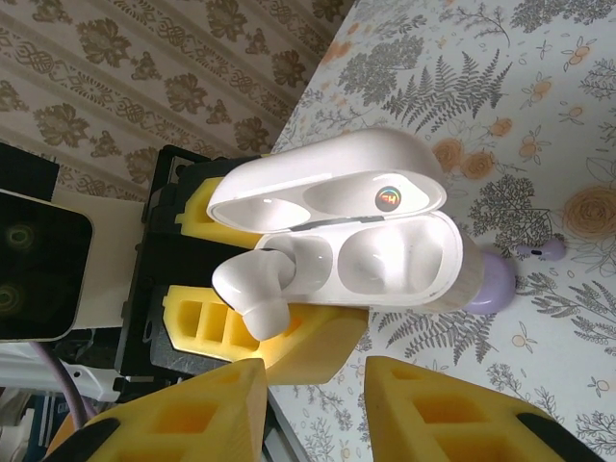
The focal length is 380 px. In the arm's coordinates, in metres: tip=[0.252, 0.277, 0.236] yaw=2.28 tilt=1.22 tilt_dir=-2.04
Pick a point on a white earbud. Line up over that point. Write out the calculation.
White earbud: pixel (251, 279)
Going straight down, the gripper lands at: (586, 438)
Error right in the image ≈ -0.001 m
Error up in the image ≈ 0.019 m
Image right, in the arm's axes = (cos(yaw), sin(yaw)) = (cos(2.28), sin(2.28)) = (-0.651, 0.759)
Image up, in the arm's axes = (-sin(yaw), cos(yaw)) = (-0.759, -0.651)
Move = error right · image right + error up · image up = -0.001 · (-0.651, 0.759) + 0.019 · (-0.759, -0.651) = (-0.014, -0.013) m
New position = tip + move = (0.252, 0.277) + (-0.014, -0.013) = (0.238, 0.264) m
Distance to move = √((-0.014)² + (-0.013)²) = 0.019 m
Lined up before the move (within 0.02 m)? 0.019 < 0.02, so yes
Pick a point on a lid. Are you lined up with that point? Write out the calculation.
Lid: pixel (372, 173)
Going straight down, the gripper lands at: (586, 438)
Error right in the image ≈ 0.038 m, ignoring height (the point only appears left of the landing spot because of the viewpoint)
Error up in the image ≈ 0.028 m
Image right, in the arm's axes = (cos(yaw), sin(yaw)) = (cos(2.28), sin(2.28)) = (-0.651, 0.759)
Image up, in the arm's axes = (-sin(yaw), cos(yaw)) = (-0.759, -0.651)
Move = error right · image right + error up · image up = 0.038 · (-0.651, 0.759) + 0.028 · (-0.759, -0.651) = (-0.046, 0.011) m
New position = tip + move = (0.252, 0.277) + (-0.046, 0.011) = (0.206, 0.288) m
Distance to move = √((-0.046)² + 0.011²) = 0.047 m
Lined up (within 0.02 m)? 0.047 ≥ 0.02, so no
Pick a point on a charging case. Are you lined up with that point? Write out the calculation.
Charging case: pixel (349, 202)
Going straight down, the gripper lands at: (586, 438)
Error right in the image ≈ 0.024 m, ignoring height (the point only appears left of the landing spot because of the viewpoint)
Error up in the image ≈ 0.034 m
Image right, in the arm's axes = (cos(yaw), sin(yaw)) = (cos(2.28), sin(2.28)) = (-0.651, 0.759)
Image up, in the arm's axes = (-sin(yaw), cos(yaw)) = (-0.759, -0.651)
Move = error right · image right + error up · image up = 0.024 · (-0.651, 0.759) + 0.034 · (-0.759, -0.651) = (-0.041, -0.004) m
New position = tip + move = (0.252, 0.277) + (-0.041, -0.004) = (0.211, 0.273) m
Distance to move = √((-0.041)² + (-0.004)²) = 0.041 m
Lined up (within 0.02 m)? 0.041 ≥ 0.02, so no
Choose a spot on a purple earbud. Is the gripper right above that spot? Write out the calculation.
Purple earbud: pixel (552, 250)
Going straight down, the gripper lands at: (586, 438)
Error right in the image ≈ 0.026 m, ignoring height (the point only appears left of the landing spot because of the viewpoint)
Error up in the image ≈ 0.112 m
Image right, in the arm's axes = (cos(yaw), sin(yaw)) = (cos(2.28), sin(2.28)) = (-0.651, 0.759)
Image up, in the arm's axes = (-sin(yaw), cos(yaw)) = (-0.759, -0.651)
Move = error right · image right + error up · image up = 0.026 · (-0.651, 0.759) + 0.112 · (-0.759, -0.651) = (-0.102, -0.053) m
New position = tip + move = (0.252, 0.277) + (-0.102, -0.053) = (0.150, 0.224) m
Distance to move = √((-0.102)² + (-0.053)²) = 0.115 m
Lined up (within 0.02 m)? 0.115 ≥ 0.02, so no
